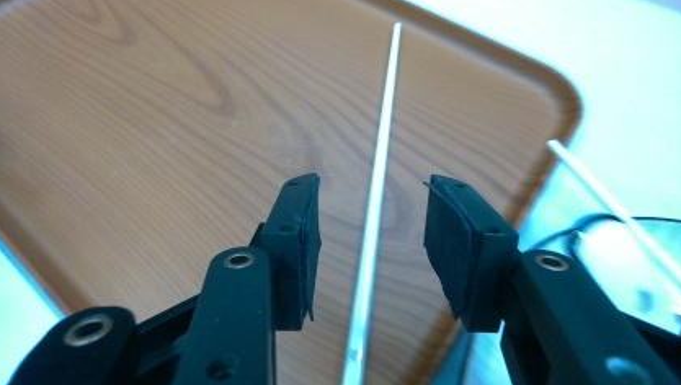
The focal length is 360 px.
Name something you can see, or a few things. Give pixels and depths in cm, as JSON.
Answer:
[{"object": "chopstick", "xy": [381, 173], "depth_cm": 19.0}, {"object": "tray", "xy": [160, 118], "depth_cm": 20.8}]

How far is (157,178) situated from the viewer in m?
0.19

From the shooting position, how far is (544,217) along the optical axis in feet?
0.59

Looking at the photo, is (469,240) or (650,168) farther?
(650,168)

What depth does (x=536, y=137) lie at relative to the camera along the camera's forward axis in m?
0.20

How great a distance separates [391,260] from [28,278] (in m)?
0.17

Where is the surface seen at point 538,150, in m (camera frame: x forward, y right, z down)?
(0.197, 0.111, -0.023)

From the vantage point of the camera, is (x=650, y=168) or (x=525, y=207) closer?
(x=525, y=207)

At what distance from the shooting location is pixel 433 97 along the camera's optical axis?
0.22 metres

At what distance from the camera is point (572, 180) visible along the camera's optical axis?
0.19 meters

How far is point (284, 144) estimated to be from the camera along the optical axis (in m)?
0.20

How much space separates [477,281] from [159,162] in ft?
0.58

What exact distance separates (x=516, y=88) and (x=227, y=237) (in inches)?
7.54

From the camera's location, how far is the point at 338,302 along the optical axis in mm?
158

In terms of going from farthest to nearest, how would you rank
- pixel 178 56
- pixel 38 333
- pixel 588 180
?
pixel 178 56 > pixel 588 180 > pixel 38 333

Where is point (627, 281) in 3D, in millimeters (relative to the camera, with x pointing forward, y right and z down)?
(79, 65, 20)

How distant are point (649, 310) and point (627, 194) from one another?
140 mm

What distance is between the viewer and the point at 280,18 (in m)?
0.25
